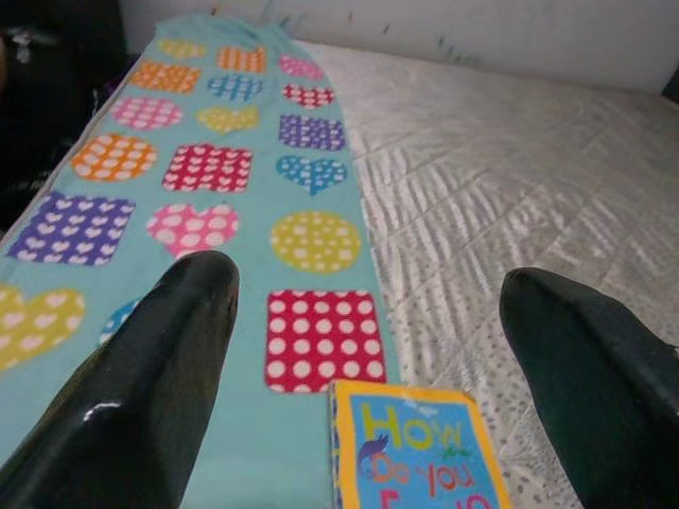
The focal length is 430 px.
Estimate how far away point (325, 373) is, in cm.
45.9
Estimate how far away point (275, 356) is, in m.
0.464
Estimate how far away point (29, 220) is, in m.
0.541
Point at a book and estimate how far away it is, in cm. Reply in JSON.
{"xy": [411, 448], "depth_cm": 40.3}
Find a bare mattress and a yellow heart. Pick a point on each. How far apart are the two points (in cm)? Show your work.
Bare mattress: pixel (491, 174), depth: about 85.7 cm
Yellow heart: pixel (225, 121), depth: about 81.8 cm
Offset across the image: about 52.8 cm
Depth offset = 85.7 - 81.8 = 3.9 cm
Straight-line distance = sqrt(offset across the image^2 + depth offset^2) = sqrt(52.8^2 + 3.9^2) = 52.9 cm
